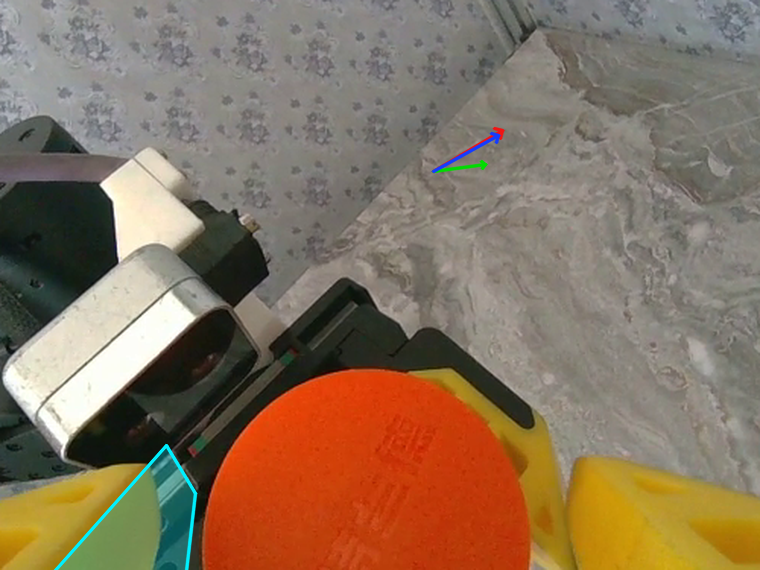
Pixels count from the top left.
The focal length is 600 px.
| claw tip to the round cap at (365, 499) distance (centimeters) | 0.4 |
